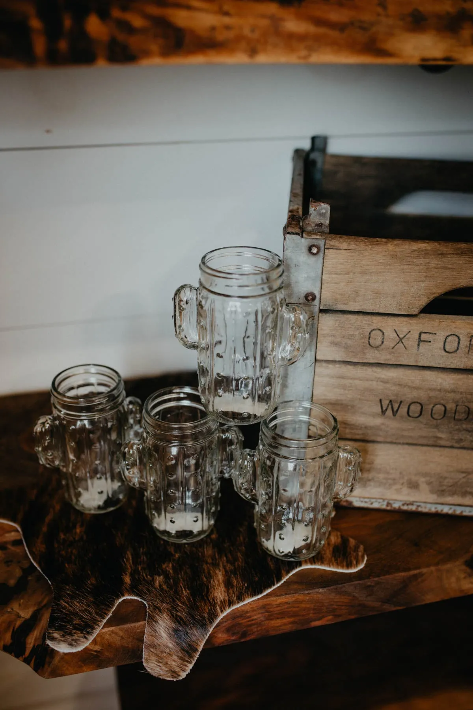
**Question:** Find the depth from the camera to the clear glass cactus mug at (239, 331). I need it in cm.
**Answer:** 68.0

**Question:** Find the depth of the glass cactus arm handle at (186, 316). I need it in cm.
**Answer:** 70.4

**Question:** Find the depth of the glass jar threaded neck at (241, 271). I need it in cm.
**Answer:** 71.3

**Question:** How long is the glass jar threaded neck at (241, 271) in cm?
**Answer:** 6.3

